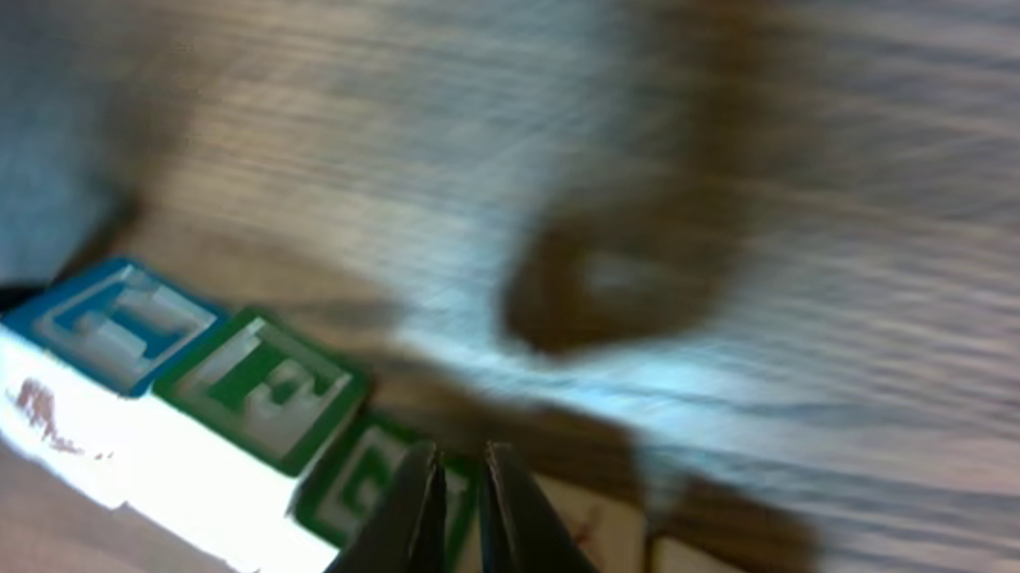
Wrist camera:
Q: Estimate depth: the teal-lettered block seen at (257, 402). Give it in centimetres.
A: 10.8
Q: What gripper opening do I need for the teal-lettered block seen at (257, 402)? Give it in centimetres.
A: 2.9
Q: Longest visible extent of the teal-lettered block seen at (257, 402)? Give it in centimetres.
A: 4.1
